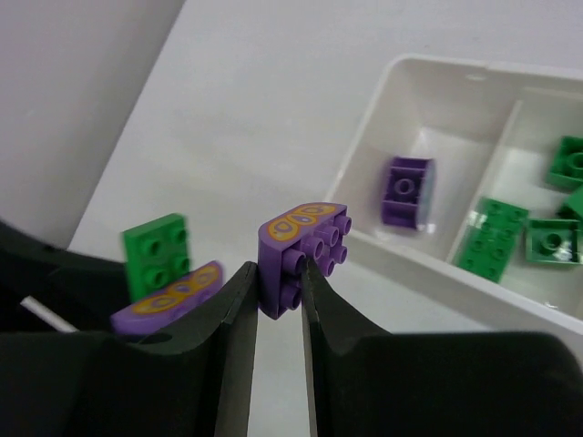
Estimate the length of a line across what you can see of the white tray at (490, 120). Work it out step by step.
Actual size ≈ 18.8 cm
Opposite edges: (452, 308), (473, 61)
Size in pixels = √((473 − 452)² + (308 − 61)²) = 248 px
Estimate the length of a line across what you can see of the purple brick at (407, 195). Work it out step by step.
Actual size ≈ 5.9 cm
Opposite edges: (403, 227), (412, 158)
Size in pixels = √((412 − 403)² + (227 − 158)²) = 70 px
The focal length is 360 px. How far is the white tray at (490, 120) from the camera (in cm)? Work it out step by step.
Distance = focal length × actual size ÷ size in pixels = 360 × 18.8 ÷ 248 = 27.3 cm
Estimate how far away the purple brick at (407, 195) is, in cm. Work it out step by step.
Distance = focal length × actual size ÷ size in pixels = 360 × 5.9 ÷ 70 = 30.3 cm
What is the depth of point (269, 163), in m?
0.42
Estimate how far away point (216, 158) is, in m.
0.46
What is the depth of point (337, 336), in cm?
7.3
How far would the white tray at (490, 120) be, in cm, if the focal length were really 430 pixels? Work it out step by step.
Distance = focal length × actual size ÷ size in pixels = 430 × 18.8 ÷ 248 = 32.6 cm
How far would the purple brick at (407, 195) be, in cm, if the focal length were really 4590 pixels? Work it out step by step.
Distance = focal length × actual size ÷ size in pixels = 4590 × 5.9 ÷ 70 = 386.9 cm
